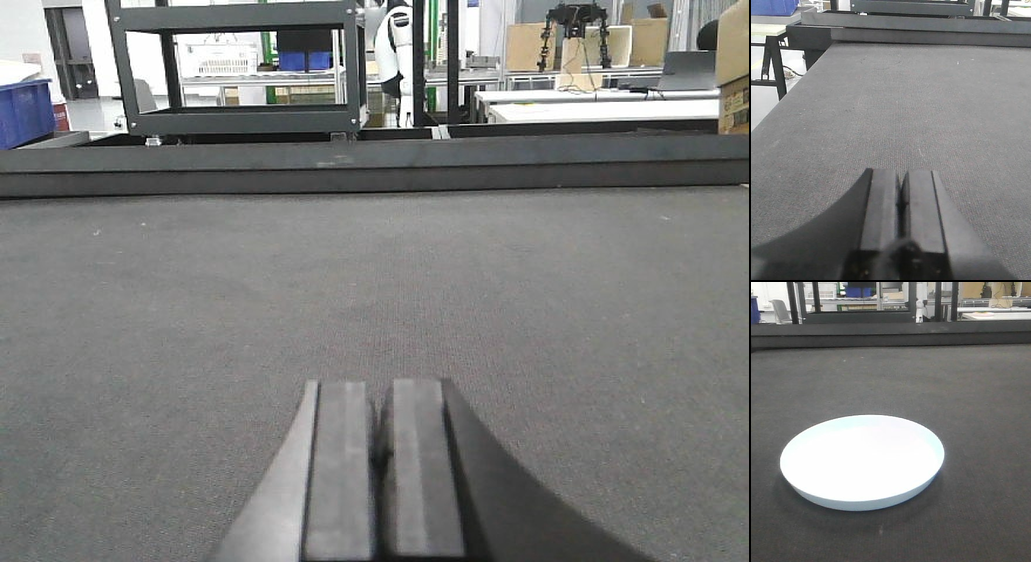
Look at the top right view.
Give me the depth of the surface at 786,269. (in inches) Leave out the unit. 2.2
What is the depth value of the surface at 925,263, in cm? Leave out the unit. 7.2
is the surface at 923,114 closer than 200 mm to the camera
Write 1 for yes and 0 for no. 0
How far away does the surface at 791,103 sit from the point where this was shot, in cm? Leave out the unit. 50.7
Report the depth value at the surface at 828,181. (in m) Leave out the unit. 0.315
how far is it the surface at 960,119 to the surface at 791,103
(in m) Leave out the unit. 0.291
